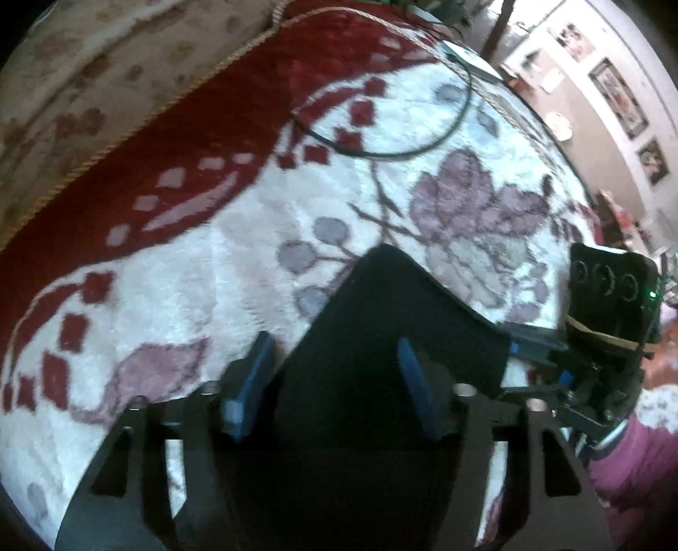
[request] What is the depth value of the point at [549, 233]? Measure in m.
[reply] It's roughly 0.180 m from the lens.
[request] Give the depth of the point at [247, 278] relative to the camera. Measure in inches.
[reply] I'd say 5.1 in.
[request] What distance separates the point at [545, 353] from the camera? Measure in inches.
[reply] 5.7 in from the camera.
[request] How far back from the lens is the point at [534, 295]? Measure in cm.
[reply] Approximately 19.2 cm.
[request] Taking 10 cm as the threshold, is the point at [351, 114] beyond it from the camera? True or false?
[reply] true
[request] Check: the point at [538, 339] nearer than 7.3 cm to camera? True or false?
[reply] false
